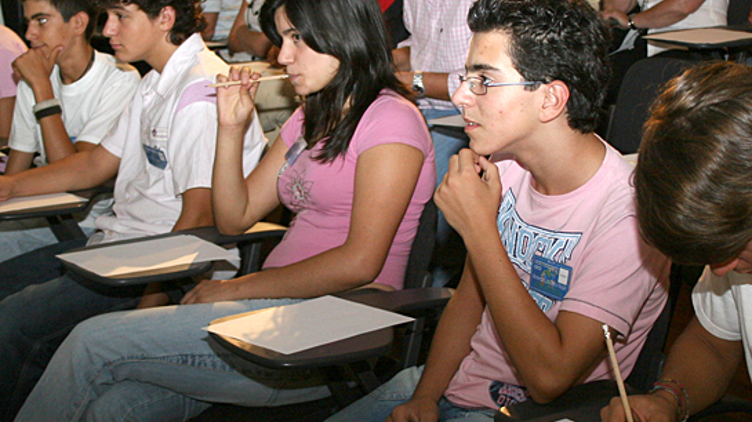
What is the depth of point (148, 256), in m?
1.75
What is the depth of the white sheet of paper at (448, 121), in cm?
235.4
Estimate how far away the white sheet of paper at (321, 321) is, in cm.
137.8
